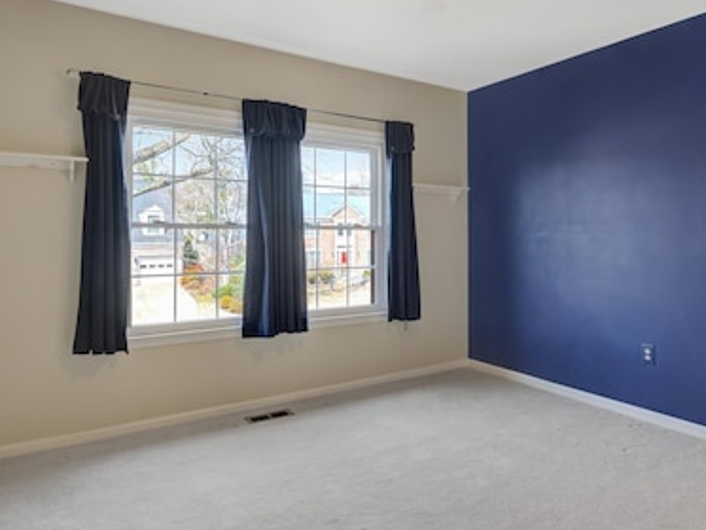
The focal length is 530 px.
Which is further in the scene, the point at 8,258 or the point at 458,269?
the point at 458,269

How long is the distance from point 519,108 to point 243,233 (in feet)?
7.97

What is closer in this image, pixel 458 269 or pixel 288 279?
pixel 288 279

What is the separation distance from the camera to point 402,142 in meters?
4.33

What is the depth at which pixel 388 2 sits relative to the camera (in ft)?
9.74

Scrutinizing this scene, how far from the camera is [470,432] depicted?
327cm

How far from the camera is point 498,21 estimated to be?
3.19m

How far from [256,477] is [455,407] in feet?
5.04

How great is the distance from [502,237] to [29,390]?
3465 mm

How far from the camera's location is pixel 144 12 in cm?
330

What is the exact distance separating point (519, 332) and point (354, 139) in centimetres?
208

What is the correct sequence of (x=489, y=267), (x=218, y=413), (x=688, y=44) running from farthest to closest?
1. (x=489, y=267)
2. (x=218, y=413)
3. (x=688, y=44)

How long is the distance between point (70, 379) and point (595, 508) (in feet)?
9.55

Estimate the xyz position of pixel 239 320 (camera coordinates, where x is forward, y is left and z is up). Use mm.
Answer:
(3832, 767, -380)

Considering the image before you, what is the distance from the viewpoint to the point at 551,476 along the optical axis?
2.64m

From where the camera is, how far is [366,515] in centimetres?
236

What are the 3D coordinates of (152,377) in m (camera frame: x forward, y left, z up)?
(3.55, 1.24, -0.70)

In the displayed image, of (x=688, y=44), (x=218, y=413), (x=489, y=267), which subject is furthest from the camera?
(x=489, y=267)

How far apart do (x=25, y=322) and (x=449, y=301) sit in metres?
3.14

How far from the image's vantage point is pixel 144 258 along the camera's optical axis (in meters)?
3.56

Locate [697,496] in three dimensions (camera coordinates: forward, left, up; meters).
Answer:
(2.37, -1.60, -1.07)

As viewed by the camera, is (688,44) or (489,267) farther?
(489,267)

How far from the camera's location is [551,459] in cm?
284
